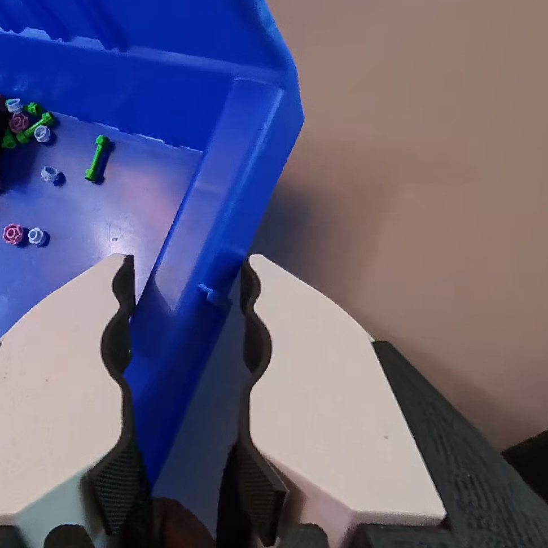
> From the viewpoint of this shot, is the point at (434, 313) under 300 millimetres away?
Yes.
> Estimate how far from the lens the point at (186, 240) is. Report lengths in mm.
119 millimetres.
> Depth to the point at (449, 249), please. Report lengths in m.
0.159 metres.
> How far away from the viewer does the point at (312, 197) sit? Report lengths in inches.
6.7 inches.
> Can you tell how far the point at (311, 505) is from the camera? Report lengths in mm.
66 millimetres.
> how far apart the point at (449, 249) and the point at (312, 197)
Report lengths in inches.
1.9 inches.
